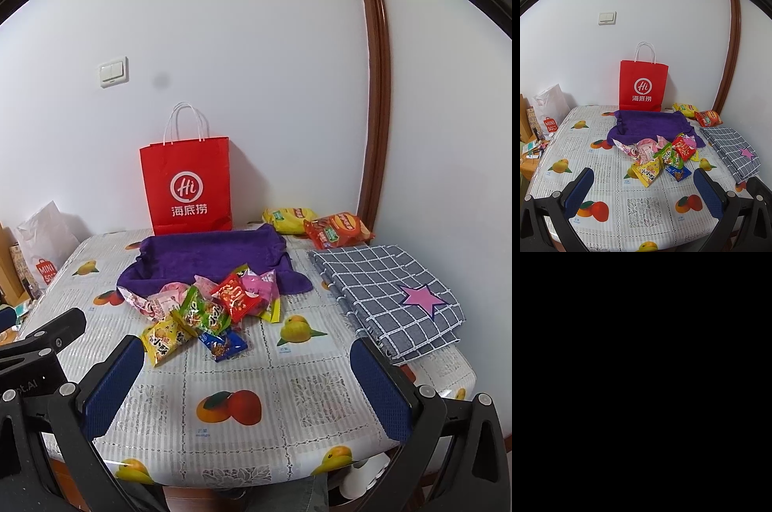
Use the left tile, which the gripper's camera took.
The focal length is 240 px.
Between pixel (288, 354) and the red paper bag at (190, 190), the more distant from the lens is the red paper bag at (190, 190).
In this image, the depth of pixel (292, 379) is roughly 31 centimetres.
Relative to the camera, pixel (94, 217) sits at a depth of 69 centimetres.
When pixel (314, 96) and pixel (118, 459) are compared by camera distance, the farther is pixel (314, 96).
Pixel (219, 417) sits 25 centimetres from the camera.
